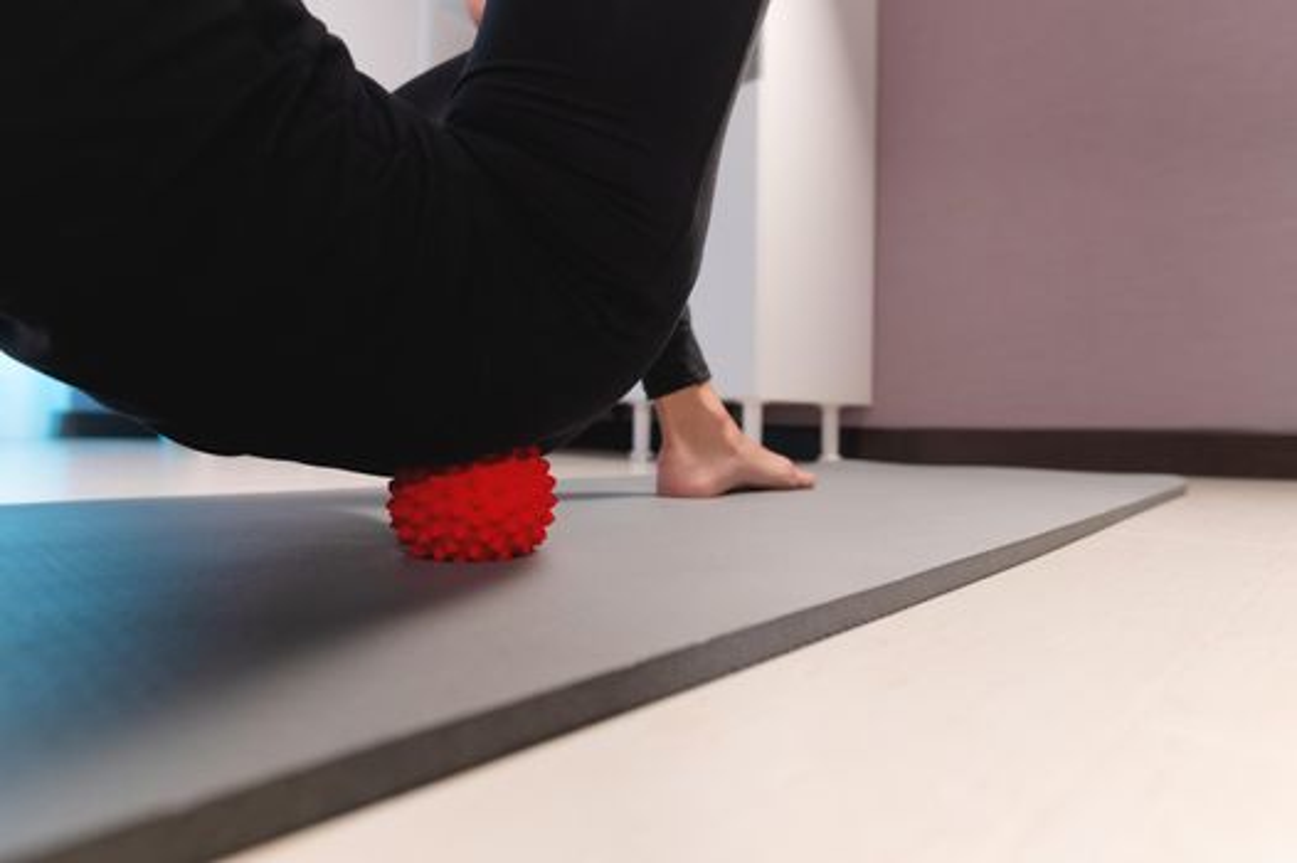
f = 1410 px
Find the distance between the red massage ball at (474, 509) and the camera. Answer in millimeters.
Answer:
About 779 mm
Please estimate the real-world length of the red massage ball at (474, 509), taking its longest visible dimension. Answer in millimeters.
Answer:
About 90 mm
